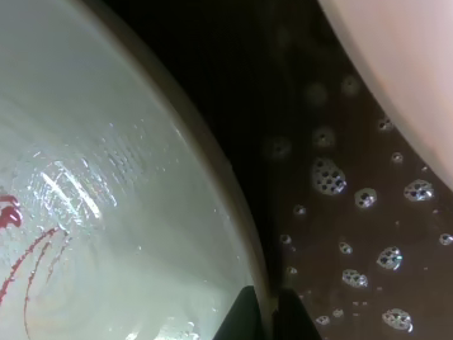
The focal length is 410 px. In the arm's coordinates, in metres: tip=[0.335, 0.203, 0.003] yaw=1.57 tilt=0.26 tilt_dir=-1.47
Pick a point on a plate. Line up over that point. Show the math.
Plate: at (56, 171)
Where the gripper would land: (275, 284)
Gap right in the image ~ -0.057 m
Gap up in the image ~ 0.024 m
Image right, in the arm's axes = (cos(yaw), sin(yaw)) = (cos(1.57), sin(1.57)) = (0.001, 1.000)
Image up, in the arm's axes = (-sin(yaw), cos(yaw)) = (-1.000, 0.001)
Move = gap right * image right + gap up * image up = -0.057 * (0.001, 1.000) + 0.024 * (-1.000, 0.001) = (-0.024, -0.057) m
Target = tip + move = (0.335, 0.203) + (-0.024, -0.057) = (0.311, 0.146) m
Length of the move = sqrt((-0.024)**2 + (-0.057)**2) = 0.062 m
Lined up already (within 0.02 m)? 0.062 >= 0.02, so no
